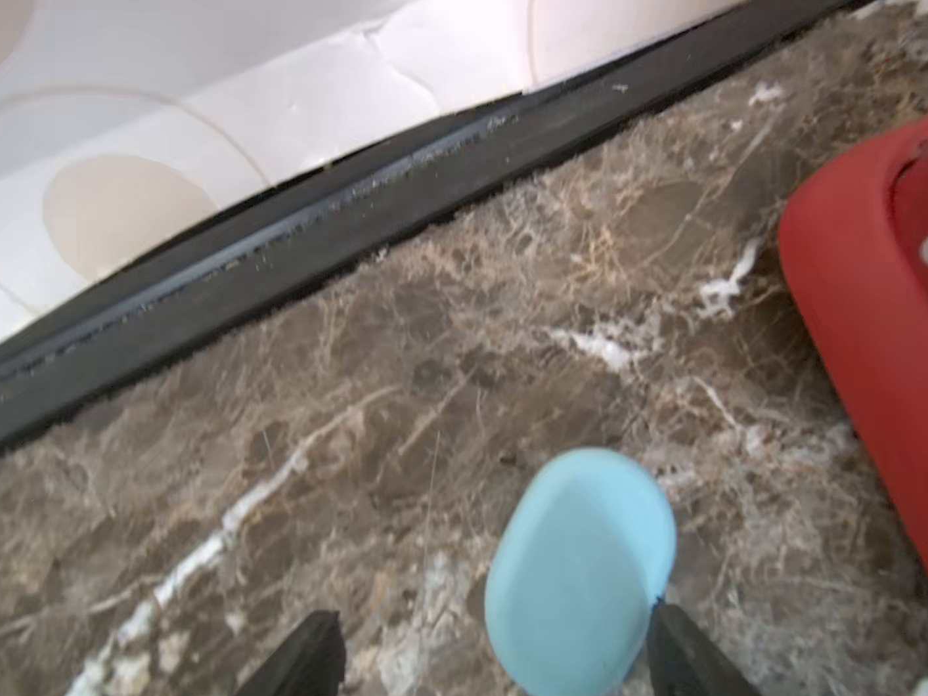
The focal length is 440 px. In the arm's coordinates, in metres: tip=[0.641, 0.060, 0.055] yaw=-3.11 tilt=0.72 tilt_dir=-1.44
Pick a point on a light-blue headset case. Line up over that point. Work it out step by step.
Light-blue headset case: at (582, 575)
Spot straight below the gripper: (501, 620)
Gap right in the picture: about 0.019 m
Gap up in the picture: about 0.010 m
Picture right, in the arm's axes = (cos(yaw), sin(yaw)) = (cos(-3.11), sin(-3.11)) = (-1.000, -0.032)
Picture up, in the arm's axes = (-sin(yaw), cos(yaw)) = (0.032, -1.000)
Move = gap right * picture right + gap up * picture up = 0.019 * (-1.000, -0.032) + 0.010 * (0.032, -1.000) = (-0.019, -0.011) m
New position = tip + move = (0.641, 0.060) + (-0.019, -0.011) = (0.622, 0.049) m
Length of the move = sqrt((-0.019)^2 + (-0.011)^2) = 0.022 m
Already lined up (within 0.02 m)? 0.022 >= 0.02, so no
